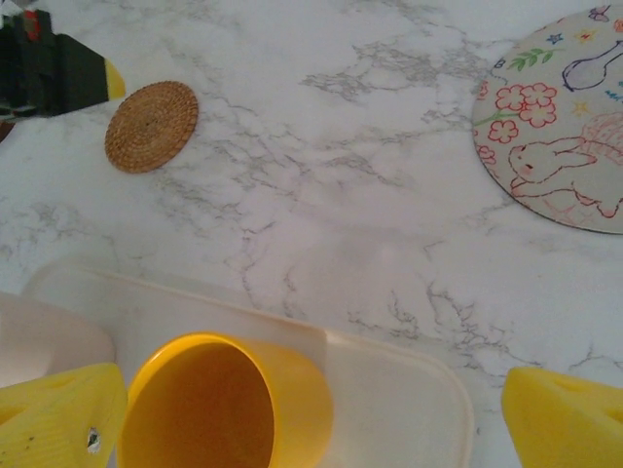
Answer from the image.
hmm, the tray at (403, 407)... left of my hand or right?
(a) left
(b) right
(b) right
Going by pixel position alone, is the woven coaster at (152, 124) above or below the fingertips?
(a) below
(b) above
(b) above
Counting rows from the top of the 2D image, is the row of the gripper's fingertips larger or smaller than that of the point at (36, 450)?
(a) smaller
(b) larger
(a) smaller
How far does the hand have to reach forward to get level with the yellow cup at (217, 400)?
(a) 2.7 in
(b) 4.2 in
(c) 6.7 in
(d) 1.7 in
(b) 4.2 in
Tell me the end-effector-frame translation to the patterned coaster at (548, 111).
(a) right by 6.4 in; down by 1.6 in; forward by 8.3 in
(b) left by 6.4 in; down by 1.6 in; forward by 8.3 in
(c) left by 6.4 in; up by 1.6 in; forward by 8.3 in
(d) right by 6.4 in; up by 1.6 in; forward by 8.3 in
(d) right by 6.4 in; up by 1.6 in; forward by 8.3 in
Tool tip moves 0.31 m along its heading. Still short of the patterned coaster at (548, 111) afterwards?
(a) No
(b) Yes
(a) No
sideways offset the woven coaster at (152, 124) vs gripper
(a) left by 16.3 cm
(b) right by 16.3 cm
(a) left by 16.3 cm
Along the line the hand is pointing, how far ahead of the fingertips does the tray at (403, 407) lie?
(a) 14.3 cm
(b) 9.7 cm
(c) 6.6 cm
(b) 9.7 cm
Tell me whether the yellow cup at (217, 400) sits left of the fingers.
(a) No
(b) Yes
(b) Yes
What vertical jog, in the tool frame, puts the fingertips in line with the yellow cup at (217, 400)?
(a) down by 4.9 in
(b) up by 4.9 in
(a) down by 4.9 in
